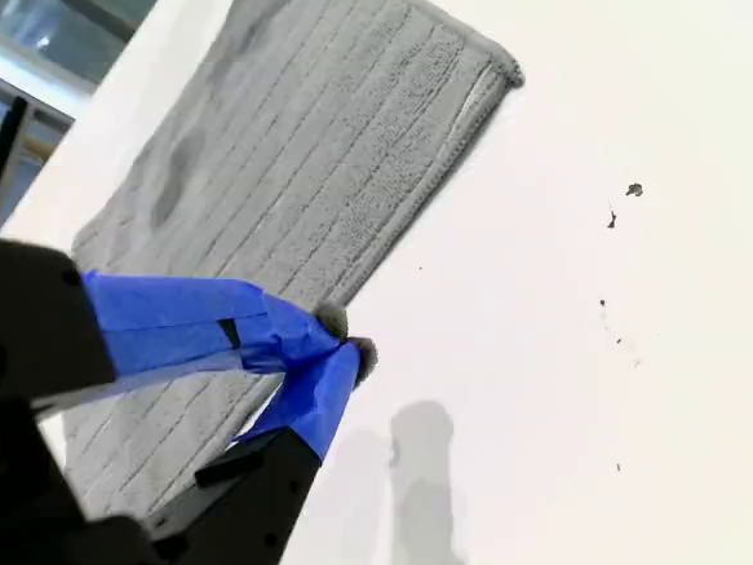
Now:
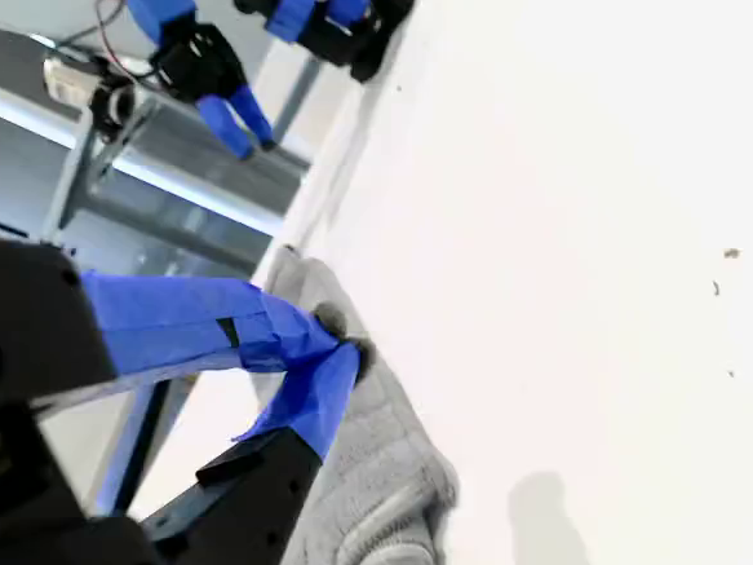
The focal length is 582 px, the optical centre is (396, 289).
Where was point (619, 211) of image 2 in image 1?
[544, 111]
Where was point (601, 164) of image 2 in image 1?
[538, 52]
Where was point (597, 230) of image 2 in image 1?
[518, 125]
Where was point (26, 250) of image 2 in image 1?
on the gripper
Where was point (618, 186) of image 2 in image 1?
[549, 84]
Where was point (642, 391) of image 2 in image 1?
[523, 296]
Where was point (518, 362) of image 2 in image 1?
[415, 239]
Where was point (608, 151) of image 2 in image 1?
[549, 40]
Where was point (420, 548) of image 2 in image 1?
hidden
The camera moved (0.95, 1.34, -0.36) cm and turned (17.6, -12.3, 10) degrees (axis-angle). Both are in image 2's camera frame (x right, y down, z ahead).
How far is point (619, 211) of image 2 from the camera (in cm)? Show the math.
In image 1: (544, 111)
Lens distortion: small
Corrected for the turn = (544, 111) rotated by (-17.6, 12.3, -10) degrees = (656, 254)
Disparity in y = 254 - 211 = 43 px
Pixels from centre = 254 - 289 = -35 px
Depth = (focal length × move down - pixels from centre × move ahead) / disparity = (582 × 1.34 - (-35) × (-0.36)) / 43 = (779.88 - 12.6) / 43 = 767.28 / 43 = 17.8 cm
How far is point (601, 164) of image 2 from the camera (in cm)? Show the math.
In image 1: (538, 52)
Lens distortion: small
Corrected for the turn = (538, 52) rotated by (-17.6, 12.3, -10) degrees = (633, 202)
Disparity in y = 202 - 164 = 38 px
Pixels from centre = 202 - 289 = -87 px
Depth = (focal length × move down - pixels from centre × move ahead) / disparity = (582 × 1.34 - (-87) × (-0.36)) / 38 = (779.88 - 31.32) / 38 = 748.56 / 38 = 19.7 cm
